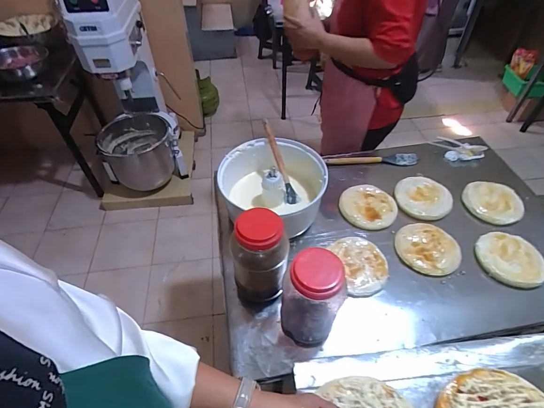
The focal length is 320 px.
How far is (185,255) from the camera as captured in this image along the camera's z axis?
1.77 metres

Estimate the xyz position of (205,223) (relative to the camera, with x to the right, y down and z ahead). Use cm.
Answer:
(-38.0, 10.9, 185.2)

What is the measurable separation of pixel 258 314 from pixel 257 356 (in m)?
0.08

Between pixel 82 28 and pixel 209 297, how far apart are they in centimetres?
130.1

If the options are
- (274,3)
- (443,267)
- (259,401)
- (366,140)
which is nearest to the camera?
(259,401)

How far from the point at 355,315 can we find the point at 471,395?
0.24 m

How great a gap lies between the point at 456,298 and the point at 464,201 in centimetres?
31.0

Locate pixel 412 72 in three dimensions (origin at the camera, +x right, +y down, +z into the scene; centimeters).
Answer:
(46.0, -43.0, 106.3)

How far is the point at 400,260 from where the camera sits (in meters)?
0.82

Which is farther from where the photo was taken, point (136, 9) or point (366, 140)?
point (136, 9)

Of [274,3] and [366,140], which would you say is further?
[274,3]

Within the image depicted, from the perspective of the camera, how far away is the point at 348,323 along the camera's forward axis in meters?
0.70

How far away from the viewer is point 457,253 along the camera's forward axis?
810 mm

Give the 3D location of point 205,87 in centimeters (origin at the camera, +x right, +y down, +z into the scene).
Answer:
(-52.3, -92.6, 257.2)

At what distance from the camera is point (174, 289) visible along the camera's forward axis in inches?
64.85

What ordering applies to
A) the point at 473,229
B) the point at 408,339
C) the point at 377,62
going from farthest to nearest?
the point at 377,62 → the point at 473,229 → the point at 408,339

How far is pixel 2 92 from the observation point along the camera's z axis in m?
1.58

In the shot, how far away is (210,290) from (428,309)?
43.67 inches

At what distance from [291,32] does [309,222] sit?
680mm

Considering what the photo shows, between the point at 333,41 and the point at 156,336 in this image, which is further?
the point at 333,41

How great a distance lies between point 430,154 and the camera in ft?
3.55

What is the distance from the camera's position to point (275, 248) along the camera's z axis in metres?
0.59

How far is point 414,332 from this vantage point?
692 millimetres
